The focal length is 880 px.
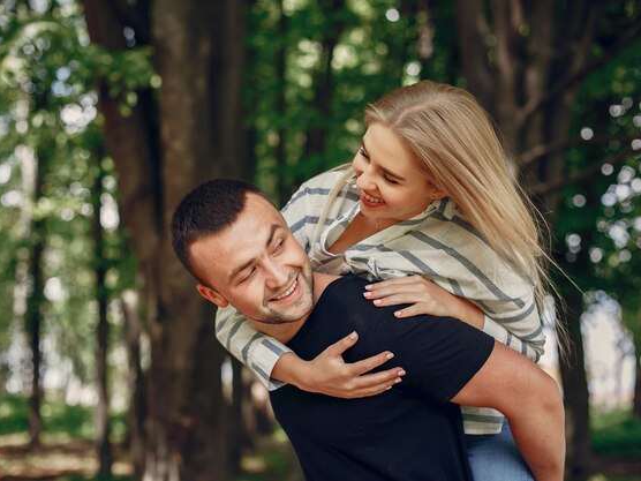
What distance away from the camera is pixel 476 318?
2406mm

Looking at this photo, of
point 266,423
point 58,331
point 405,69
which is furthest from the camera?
point 58,331

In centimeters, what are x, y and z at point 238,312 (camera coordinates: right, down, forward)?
(-25, 22, 271)

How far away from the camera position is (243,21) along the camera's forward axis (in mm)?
8391

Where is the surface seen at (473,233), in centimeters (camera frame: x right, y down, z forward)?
(42, -2, 240)

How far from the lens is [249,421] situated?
2073 cm

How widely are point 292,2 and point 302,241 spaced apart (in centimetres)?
1346

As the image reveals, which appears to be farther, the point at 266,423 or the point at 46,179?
the point at 266,423

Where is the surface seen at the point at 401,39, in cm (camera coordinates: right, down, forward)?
(135, -333, 1466)

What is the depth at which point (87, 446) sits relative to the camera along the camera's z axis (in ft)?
81.3

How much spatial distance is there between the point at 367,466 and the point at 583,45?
791cm

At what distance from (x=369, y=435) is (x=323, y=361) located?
0.25 m

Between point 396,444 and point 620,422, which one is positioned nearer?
point 396,444

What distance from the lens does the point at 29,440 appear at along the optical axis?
23.6 metres

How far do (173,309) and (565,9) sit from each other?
5.58 metres

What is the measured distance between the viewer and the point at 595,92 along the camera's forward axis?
12.4 metres

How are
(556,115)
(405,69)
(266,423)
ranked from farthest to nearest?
(266,423), (405,69), (556,115)

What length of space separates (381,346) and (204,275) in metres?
0.55

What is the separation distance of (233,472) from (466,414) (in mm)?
14788

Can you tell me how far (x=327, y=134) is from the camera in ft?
46.1

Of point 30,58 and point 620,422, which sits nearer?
point 30,58

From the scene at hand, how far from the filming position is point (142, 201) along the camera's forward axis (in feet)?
25.5

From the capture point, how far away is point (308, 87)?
57.1 feet
